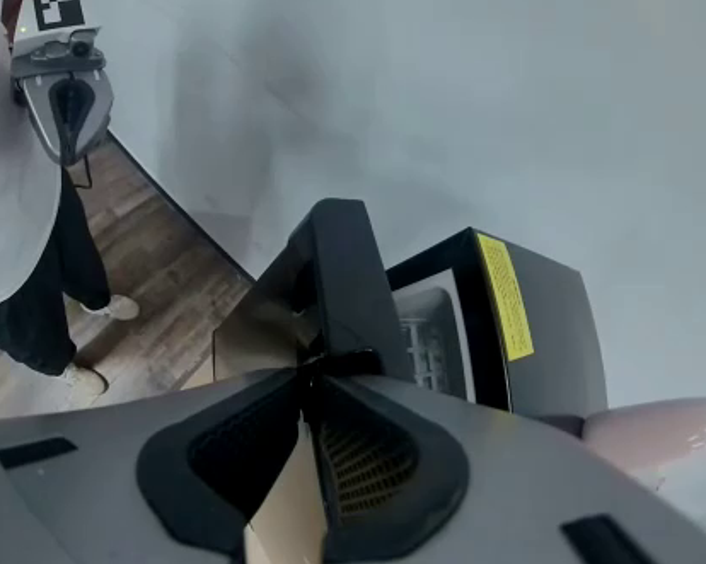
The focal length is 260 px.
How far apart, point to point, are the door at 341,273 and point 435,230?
roughly 0.514 m
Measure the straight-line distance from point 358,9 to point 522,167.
roughly 0.392 m
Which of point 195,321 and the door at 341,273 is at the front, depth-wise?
the door at 341,273
